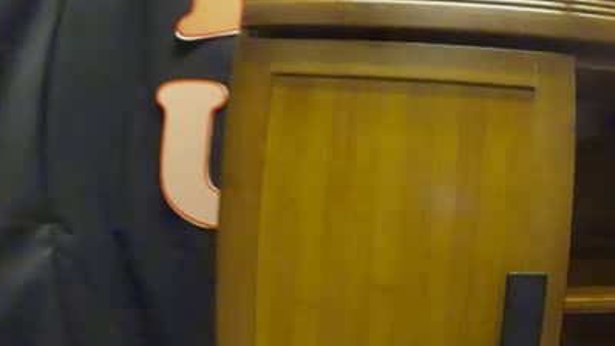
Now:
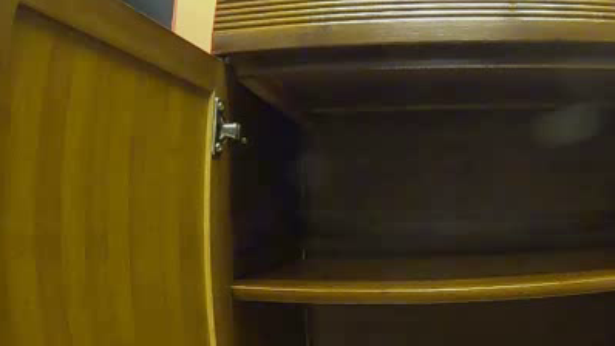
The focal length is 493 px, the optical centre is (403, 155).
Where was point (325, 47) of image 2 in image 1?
[365, 27]
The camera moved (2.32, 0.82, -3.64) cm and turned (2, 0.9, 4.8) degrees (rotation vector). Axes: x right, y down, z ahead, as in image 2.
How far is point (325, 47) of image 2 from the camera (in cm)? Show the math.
Same point in image 1: (365, 27)
Lens distortion: too large to triangulate
Depth ≈ 41.3 cm
